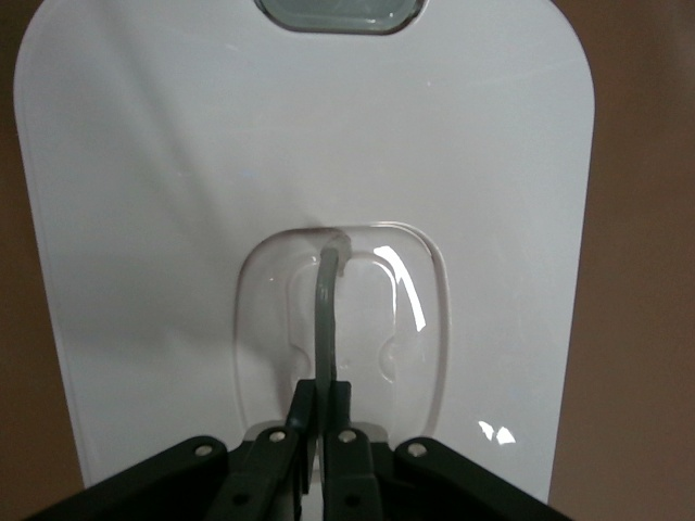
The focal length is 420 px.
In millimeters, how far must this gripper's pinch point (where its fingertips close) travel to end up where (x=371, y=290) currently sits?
75

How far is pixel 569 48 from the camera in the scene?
0.644 feet

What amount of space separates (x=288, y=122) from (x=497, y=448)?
0.21 m

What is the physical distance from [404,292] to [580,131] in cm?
11.8

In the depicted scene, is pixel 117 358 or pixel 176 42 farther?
pixel 117 358

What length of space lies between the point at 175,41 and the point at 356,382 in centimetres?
18.0

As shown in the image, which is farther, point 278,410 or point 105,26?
point 278,410

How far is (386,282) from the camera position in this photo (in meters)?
0.22

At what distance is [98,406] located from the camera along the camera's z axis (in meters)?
0.20

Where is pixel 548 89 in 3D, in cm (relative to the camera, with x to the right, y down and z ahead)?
(9.5, -8.4, 20.1)

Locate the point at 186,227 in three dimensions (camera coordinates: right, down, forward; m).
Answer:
(-0.076, -0.018, 0.195)

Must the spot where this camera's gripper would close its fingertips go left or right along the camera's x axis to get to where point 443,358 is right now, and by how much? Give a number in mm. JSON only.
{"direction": "right", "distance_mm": 61}

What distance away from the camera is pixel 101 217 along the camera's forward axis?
18.3cm

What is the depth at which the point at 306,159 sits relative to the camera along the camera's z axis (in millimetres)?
198

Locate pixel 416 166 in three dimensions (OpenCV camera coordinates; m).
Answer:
(0.032, -0.049, 0.208)

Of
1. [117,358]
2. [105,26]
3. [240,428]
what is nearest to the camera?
[105,26]

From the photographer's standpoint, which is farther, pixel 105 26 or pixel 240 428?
pixel 240 428

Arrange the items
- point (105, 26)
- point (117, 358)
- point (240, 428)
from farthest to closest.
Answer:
point (240, 428) → point (117, 358) → point (105, 26)

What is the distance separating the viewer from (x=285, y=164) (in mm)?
197

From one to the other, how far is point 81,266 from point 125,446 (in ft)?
0.29

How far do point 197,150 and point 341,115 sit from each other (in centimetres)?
6.8

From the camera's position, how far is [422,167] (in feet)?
0.69

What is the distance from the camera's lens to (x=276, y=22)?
180 millimetres

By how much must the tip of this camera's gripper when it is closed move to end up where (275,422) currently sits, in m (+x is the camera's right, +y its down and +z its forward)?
(-0.029, 0.019, 0.052)

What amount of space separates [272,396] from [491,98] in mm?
185

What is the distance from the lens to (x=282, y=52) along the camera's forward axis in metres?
0.18

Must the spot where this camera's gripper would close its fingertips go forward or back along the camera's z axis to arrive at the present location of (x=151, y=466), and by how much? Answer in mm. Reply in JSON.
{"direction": "back", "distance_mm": 60}
